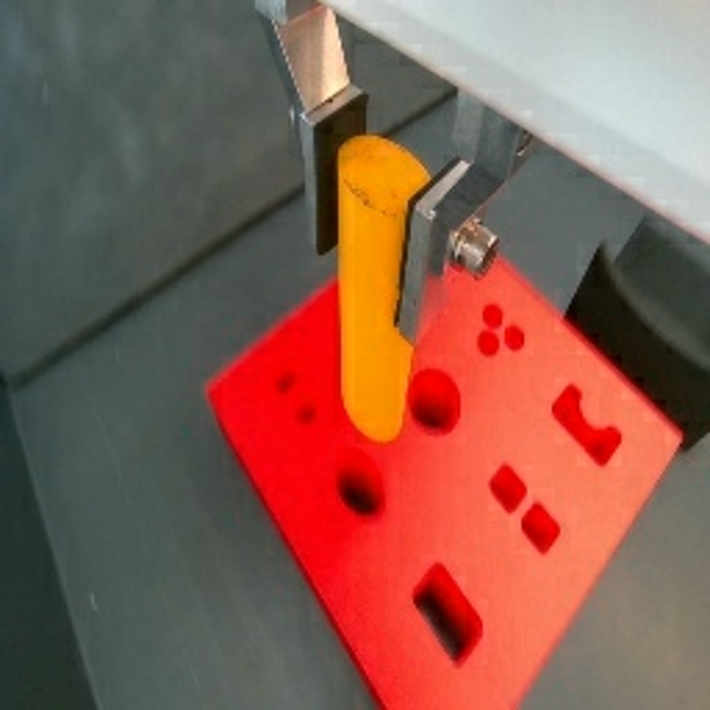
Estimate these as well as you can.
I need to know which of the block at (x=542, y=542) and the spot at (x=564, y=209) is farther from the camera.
It's the spot at (x=564, y=209).

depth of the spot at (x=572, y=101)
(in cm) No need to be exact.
About 6cm from the camera.

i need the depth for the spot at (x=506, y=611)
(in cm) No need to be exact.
The depth is 24cm.

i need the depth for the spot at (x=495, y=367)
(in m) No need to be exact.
Close to 0.31m.

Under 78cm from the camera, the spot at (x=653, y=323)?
yes

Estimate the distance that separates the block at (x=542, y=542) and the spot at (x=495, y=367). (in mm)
Best guess: 91mm.

